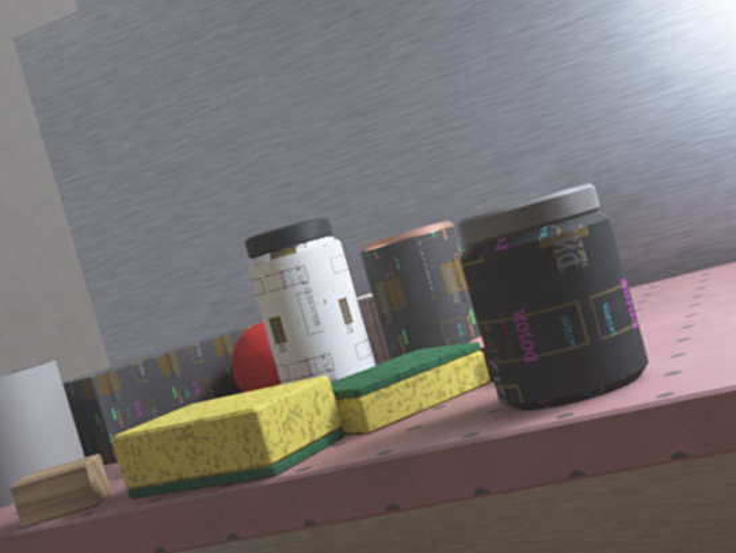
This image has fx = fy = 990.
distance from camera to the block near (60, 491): 59.8 centimeters
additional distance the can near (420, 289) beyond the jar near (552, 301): 22.1 centimeters
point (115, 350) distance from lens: 136.9 centimeters
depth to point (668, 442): 45.1 centimeters
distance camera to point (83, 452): 79.8 centimeters
